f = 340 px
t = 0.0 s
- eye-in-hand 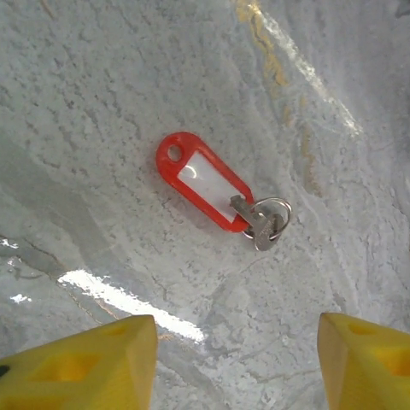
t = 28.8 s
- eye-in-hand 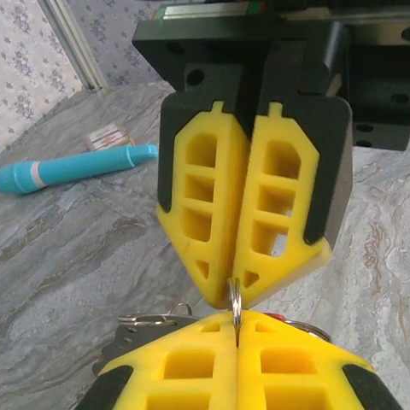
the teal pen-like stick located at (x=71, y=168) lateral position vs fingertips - 22.6 cm left.
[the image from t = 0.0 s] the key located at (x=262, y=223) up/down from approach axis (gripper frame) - 0.3 cm up.
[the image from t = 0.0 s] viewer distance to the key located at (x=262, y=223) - 14.3 cm.
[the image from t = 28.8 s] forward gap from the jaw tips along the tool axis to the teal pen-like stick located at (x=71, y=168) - 37.0 cm.
